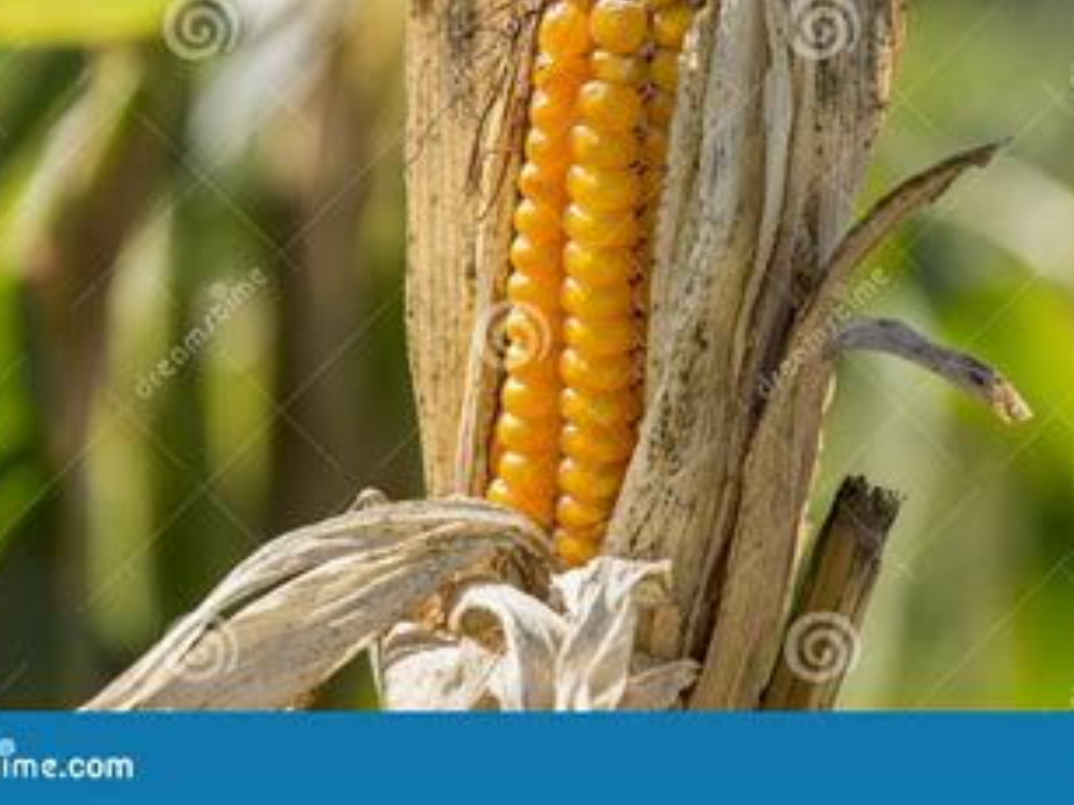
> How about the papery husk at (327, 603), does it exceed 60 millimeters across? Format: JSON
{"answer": false}
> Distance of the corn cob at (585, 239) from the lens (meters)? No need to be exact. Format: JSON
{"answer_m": 0.84}
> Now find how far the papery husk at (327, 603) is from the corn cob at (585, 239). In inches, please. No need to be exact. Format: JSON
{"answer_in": 4}
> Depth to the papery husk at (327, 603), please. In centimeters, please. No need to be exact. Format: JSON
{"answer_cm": 84}
